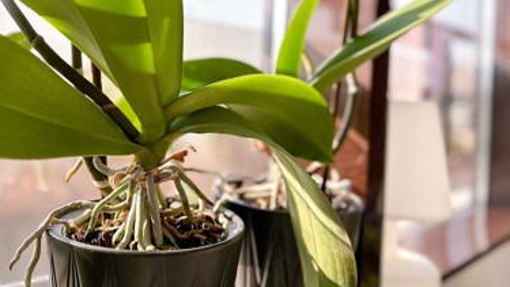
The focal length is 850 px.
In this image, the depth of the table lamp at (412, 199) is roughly 0.966 m.
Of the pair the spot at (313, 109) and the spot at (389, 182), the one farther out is the spot at (389, 182).
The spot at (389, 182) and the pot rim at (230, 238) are 0.453 m apart.
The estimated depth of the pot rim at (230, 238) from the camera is 0.571 m.
